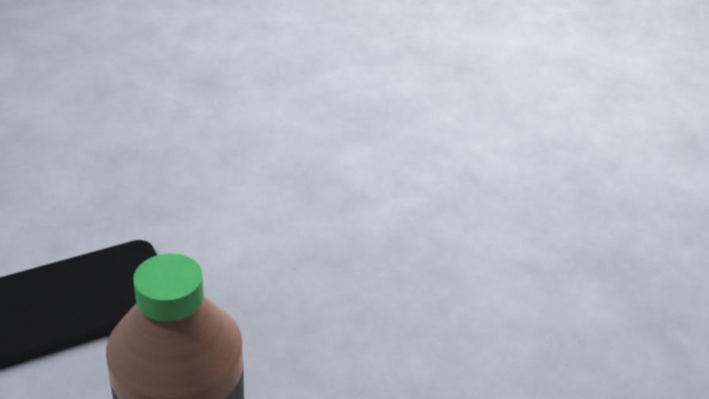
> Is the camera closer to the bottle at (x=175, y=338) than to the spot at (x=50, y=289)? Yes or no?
Yes
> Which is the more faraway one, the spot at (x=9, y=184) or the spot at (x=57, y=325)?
spot at (x=9, y=184)
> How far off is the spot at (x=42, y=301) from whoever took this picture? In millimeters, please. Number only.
575
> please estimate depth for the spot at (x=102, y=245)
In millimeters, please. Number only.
631
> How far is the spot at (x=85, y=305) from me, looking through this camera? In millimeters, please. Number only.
574
